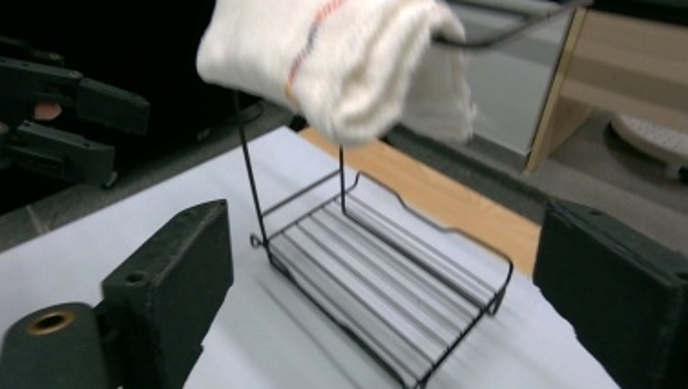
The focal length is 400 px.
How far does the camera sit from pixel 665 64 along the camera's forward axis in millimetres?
1066

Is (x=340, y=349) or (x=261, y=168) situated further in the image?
(x=261, y=168)

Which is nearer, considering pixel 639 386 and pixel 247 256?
pixel 639 386

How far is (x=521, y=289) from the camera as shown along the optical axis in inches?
14.73

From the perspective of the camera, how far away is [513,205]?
4.509 feet

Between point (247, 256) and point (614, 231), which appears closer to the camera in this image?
point (614, 231)

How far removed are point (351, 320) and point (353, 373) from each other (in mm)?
49

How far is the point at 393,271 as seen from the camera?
0.397m

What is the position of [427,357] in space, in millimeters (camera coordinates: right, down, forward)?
(70, 135, 328)

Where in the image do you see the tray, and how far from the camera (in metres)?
(391,285), 0.385 metres

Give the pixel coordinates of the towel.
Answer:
(327, 52)

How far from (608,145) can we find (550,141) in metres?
0.337

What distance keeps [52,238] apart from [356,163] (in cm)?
38.0

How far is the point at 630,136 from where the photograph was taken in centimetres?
150.7

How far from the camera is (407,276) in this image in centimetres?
39.1

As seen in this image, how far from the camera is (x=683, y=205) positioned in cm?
133.8

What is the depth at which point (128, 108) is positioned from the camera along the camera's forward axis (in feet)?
0.824

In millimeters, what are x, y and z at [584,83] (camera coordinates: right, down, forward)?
(762, -352, 1237)

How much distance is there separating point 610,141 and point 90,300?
6.187 ft
